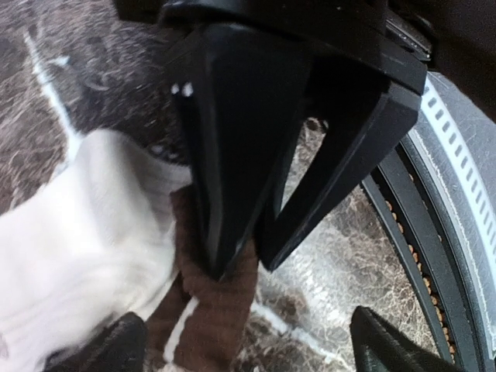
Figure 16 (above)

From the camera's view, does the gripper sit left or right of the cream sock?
right

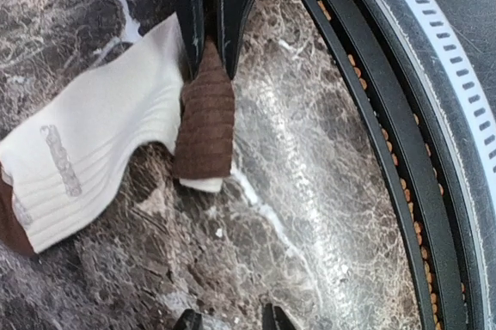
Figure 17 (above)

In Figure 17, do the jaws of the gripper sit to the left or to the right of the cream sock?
right

